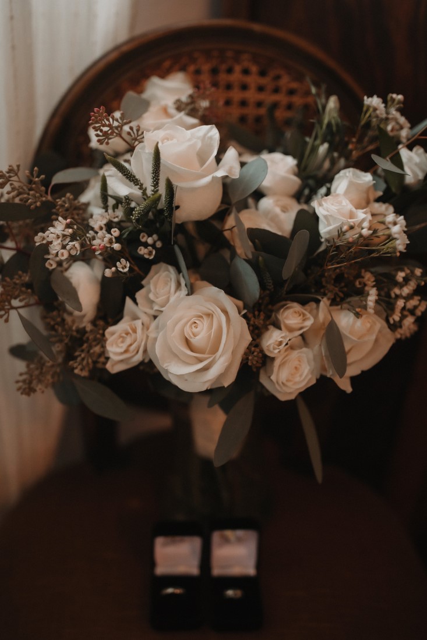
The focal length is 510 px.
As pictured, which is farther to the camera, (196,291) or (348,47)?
(348,47)

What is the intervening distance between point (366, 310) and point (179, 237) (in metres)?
0.22

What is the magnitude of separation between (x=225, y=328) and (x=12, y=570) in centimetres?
57

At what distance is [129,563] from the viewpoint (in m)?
0.79

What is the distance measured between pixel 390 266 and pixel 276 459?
0.59 m

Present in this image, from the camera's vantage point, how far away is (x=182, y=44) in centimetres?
80

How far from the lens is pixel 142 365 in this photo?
0.60 metres

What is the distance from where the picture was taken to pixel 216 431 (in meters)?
0.70

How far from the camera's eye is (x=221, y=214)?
1.88ft

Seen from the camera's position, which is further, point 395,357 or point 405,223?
point 395,357

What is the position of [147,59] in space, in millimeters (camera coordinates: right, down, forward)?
(-103, -407, 789)

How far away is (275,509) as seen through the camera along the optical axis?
0.89 meters

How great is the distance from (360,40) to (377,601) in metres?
0.92

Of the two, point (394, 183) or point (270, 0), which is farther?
point (270, 0)

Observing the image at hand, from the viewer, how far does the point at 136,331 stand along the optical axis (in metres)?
0.53

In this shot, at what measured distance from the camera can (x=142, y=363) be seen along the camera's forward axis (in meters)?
0.62

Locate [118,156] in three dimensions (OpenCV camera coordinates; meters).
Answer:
(-0.12, -0.20, 0.63)

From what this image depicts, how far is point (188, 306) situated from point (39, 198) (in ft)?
0.65

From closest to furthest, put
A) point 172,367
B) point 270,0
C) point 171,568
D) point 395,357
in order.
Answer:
1. point 172,367
2. point 171,568
3. point 270,0
4. point 395,357

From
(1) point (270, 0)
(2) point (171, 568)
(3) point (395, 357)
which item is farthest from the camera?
(3) point (395, 357)

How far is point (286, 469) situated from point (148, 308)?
0.59m

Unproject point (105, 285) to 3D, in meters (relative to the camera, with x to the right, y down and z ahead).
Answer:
(-0.12, -0.04, 0.57)

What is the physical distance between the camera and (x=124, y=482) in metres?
0.94
